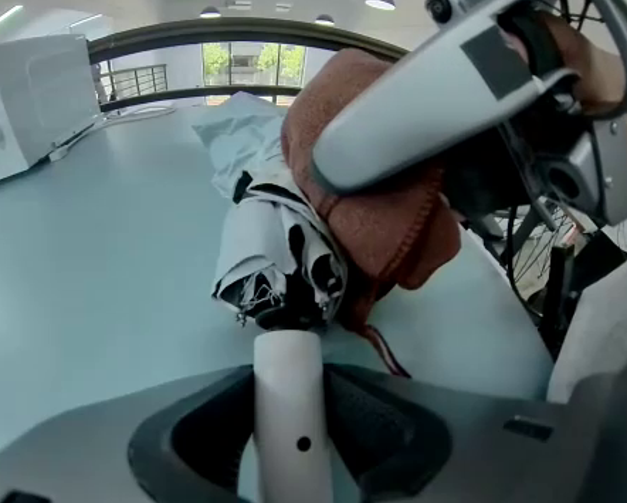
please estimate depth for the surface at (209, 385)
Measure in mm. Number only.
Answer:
65
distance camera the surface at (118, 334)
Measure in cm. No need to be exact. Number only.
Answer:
10
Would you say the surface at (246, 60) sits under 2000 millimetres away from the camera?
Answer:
Nope.
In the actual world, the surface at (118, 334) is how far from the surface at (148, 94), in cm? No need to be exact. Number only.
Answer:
83
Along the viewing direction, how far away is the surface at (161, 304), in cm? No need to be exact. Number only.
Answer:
12
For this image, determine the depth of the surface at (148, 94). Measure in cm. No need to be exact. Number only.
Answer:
50
